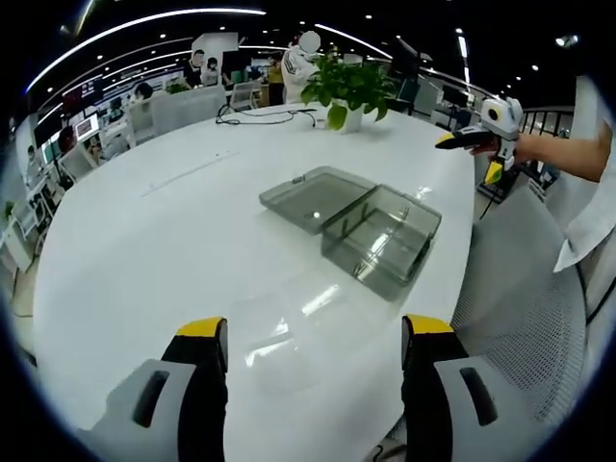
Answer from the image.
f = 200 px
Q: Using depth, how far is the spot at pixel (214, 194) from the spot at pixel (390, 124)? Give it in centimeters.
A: 100.4
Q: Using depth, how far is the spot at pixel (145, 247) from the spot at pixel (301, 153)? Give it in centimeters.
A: 41.8
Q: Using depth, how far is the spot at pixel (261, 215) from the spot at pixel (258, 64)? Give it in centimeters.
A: 528.0
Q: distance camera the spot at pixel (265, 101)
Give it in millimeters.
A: 3473
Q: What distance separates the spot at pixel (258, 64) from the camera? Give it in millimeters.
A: 3569
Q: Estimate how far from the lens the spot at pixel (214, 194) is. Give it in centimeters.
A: 34.2
